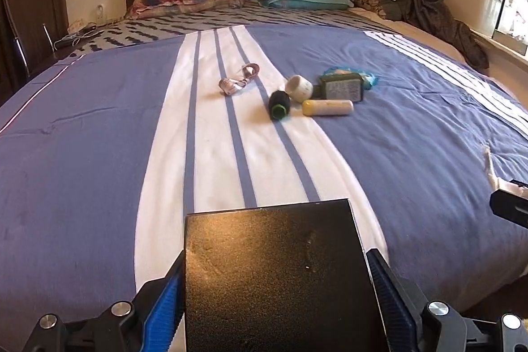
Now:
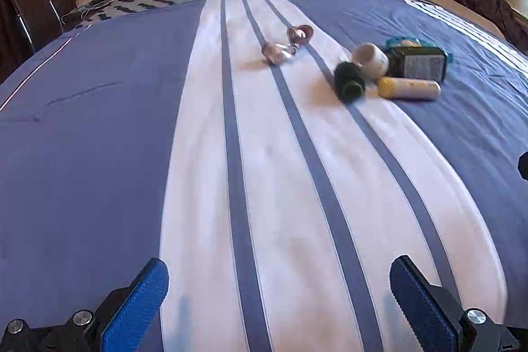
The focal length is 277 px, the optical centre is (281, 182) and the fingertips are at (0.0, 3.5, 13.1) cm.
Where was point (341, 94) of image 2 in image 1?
[271, 114]
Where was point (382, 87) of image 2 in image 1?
[305, 107]
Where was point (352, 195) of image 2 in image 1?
[263, 178]
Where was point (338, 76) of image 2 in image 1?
[270, 101]
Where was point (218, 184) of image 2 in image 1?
[176, 180]
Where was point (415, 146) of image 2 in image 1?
[318, 148]
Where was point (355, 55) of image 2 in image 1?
[287, 85]
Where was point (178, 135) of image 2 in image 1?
[155, 145]
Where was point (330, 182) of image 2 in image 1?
[250, 173]
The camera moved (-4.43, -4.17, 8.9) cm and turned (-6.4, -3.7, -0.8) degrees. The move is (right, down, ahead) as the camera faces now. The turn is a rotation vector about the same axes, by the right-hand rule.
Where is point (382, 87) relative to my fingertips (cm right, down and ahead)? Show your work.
Same point in image 1: (305, 107)
Lens distortion: too large to triangulate
Depth by eye ≈ 24.6 cm
Right of the camera ≈ 9.9 cm
Down from the camera ≈ -9.4 cm
From the fingertips = (right, down, depth) − fingertips = (9.9, -9.4, 24.6) − (0.0, 3.5, 13.1) = (9.9, -12.9, 11.5) cm
Between the fingers? no
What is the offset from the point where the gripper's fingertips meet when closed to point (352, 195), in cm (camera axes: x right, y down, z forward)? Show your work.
Same point in image 1: (263, 178)
Lens distortion: small
With the camera's turn undone = (263, 178) rotated by (6.4, 3.7, 0.8) degrees = (281, 147)
Parallax in x = 281 − 352 = -71 px
Pixels from centre = 281 − 281 = 0 px
Depth = (focal length × move right − pixels from centre × move ahead) / parallax = (277 × (-4.43) − 0 × 8.9) / (-71) = (-1227.11 − 0) / (-71) = -1227.11 / (-71) = 17.3 cm
Right of the camera ≈ 4.6 cm
Down from the camera ≈ 0.8 cm
From the fingertips = (right, down, depth) − fingertips = (4.6, 0.8, 17.3) − (0.0, 3.5, 13.1) = (4.6, -2.7, 4.2) cm
Between the fingers? no
